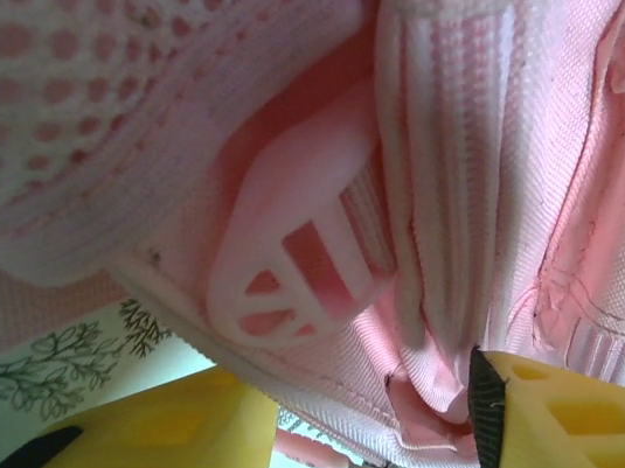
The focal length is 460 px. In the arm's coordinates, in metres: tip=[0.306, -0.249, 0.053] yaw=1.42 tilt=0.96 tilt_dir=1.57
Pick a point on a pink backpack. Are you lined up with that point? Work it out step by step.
Pink backpack: pixel (342, 214)
Where the gripper would land if it went straight down: (377, 372)
Gap right in the image ≈ -0.012 m
Gap up in the image ≈ 0.039 m
Image right, in the arm's axes = (cos(yaw), sin(yaw)) = (cos(1.42), sin(1.42)) = (0.150, 0.989)
Image up, in the arm's axes = (-sin(yaw), cos(yaw)) = (-0.989, 0.150)
Move = gap right × image right + gap up × image up = -0.012 × (0.150, 0.989) + 0.039 × (-0.989, 0.150) = (-0.040, -0.006) m
New position = tip + move = (0.306, -0.249) + (-0.040, -0.006) = (0.266, -0.255) m
Distance to move = √((-0.040)² + (-0.006)²) = 0.040 m
Lined up (within 0.02 m)? 0.040 ≥ 0.02, so no
